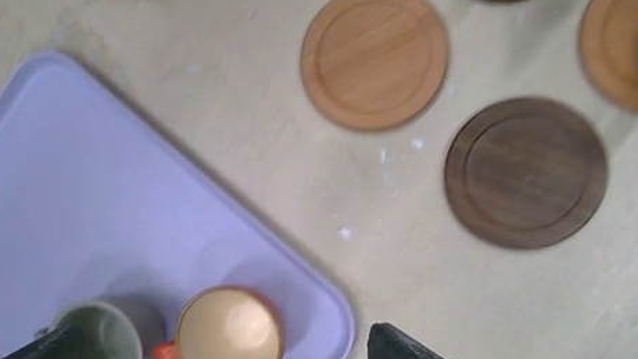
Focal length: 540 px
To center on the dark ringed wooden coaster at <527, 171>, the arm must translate right.
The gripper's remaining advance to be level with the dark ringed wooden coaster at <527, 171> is 16.3 centimeters.
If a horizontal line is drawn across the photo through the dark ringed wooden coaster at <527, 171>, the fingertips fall below it.
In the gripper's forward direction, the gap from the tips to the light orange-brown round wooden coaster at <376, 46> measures 23.4 centimeters.
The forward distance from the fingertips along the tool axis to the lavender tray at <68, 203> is 20.7 centimeters.
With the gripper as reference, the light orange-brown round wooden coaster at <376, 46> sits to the right.
